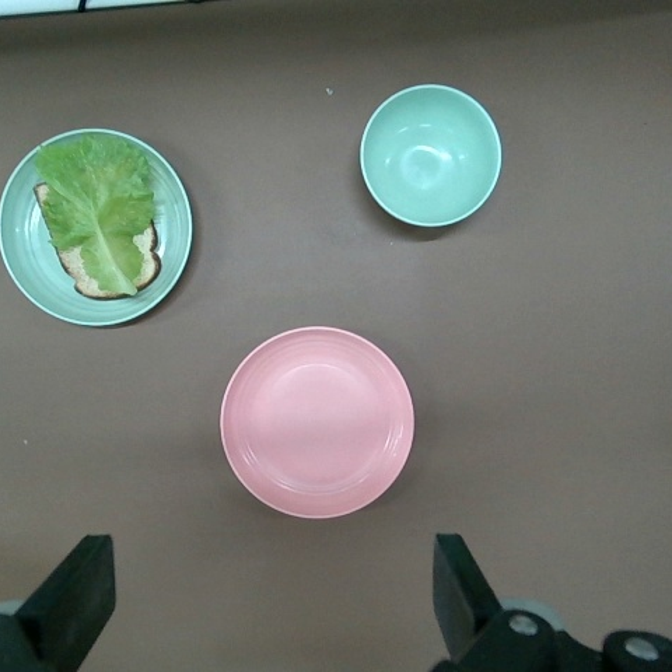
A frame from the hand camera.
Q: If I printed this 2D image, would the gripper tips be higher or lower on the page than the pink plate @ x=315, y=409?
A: lower
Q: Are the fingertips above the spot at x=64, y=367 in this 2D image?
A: no
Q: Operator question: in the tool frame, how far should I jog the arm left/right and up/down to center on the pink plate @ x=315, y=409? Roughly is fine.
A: right by 2cm / down by 5cm
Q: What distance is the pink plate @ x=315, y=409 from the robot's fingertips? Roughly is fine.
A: approx. 41cm
